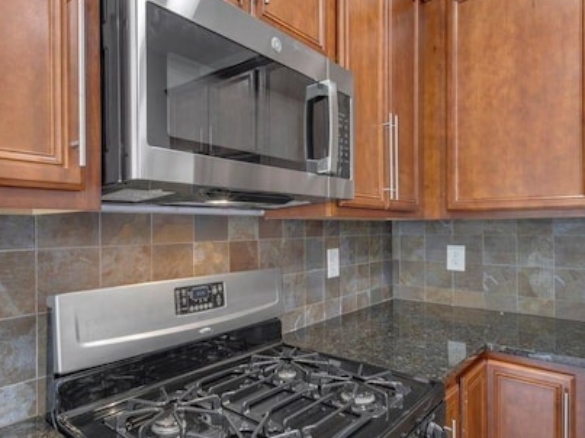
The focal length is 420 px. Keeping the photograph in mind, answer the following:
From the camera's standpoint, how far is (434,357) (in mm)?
1354

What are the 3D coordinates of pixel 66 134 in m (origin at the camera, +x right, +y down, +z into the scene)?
(-0.39, -0.15, 0.71)

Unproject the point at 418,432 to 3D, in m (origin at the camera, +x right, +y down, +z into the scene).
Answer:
(0.30, 0.51, 1.02)

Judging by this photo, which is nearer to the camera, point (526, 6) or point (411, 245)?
point (526, 6)

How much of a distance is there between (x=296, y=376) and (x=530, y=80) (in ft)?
4.55

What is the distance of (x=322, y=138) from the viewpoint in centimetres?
116

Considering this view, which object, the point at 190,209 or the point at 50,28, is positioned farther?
the point at 190,209

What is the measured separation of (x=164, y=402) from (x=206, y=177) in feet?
1.82

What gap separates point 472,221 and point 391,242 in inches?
16.8

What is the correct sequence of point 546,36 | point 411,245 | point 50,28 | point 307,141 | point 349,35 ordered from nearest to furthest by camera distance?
1. point 50,28
2. point 307,141
3. point 349,35
4. point 546,36
5. point 411,245

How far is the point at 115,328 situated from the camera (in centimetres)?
102

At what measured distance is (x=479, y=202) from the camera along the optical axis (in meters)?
1.76

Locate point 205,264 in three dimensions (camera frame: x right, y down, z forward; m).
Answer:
(-0.28, 0.14, 1.32)

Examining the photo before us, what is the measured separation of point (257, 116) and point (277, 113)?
76 mm

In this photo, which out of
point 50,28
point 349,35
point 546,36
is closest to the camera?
point 50,28

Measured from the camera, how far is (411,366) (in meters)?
1.28

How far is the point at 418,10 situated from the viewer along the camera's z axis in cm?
184

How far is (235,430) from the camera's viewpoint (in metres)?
0.85

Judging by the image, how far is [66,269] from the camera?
100 centimetres

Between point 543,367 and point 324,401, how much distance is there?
83cm

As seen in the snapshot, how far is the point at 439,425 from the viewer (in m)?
1.11

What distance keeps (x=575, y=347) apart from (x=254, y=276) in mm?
1092
